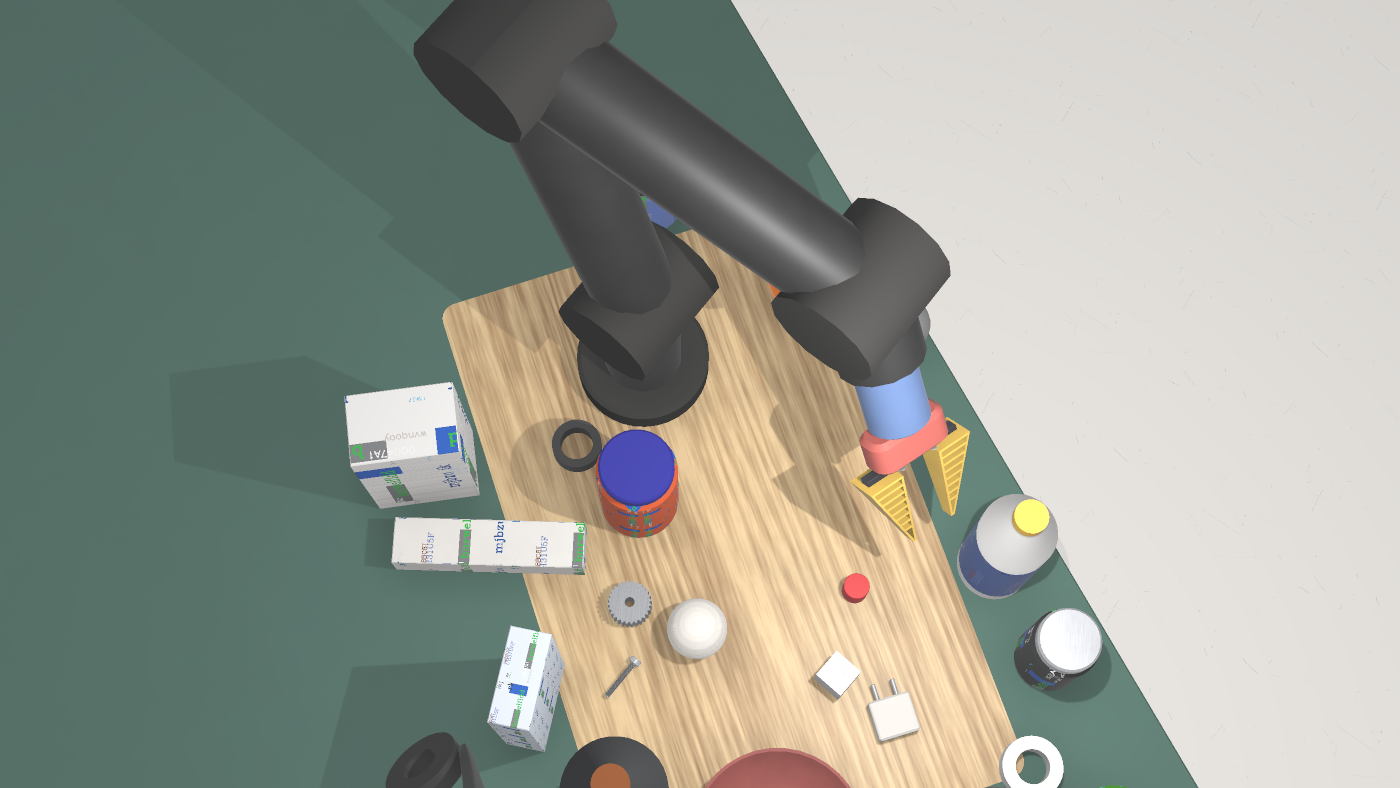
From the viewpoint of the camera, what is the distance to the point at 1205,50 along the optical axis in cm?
265.3

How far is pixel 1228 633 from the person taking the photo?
7.863ft

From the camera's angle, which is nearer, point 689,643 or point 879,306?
point 879,306

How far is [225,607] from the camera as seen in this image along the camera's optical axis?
66.97 inches

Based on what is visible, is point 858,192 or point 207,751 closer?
point 207,751

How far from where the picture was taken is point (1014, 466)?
2462 mm

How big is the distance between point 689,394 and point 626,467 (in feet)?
0.506

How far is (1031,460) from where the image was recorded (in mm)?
2465

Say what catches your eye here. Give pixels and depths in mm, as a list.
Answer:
- ball [697,628]: 1642 mm
- plug [892,714]: 1661 mm

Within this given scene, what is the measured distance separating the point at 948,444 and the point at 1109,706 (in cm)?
35.0

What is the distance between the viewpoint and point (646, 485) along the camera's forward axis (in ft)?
5.245

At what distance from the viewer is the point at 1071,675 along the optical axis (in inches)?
62.80

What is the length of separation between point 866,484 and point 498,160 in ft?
1.911

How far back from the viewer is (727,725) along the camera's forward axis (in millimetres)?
1672

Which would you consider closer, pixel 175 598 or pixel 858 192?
pixel 175 598

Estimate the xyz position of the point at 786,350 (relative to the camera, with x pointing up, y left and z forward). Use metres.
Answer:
(0.044, -0.087, 1.782)

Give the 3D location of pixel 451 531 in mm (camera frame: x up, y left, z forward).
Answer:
(-131, 236, 1689)

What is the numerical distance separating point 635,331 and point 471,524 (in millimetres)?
284
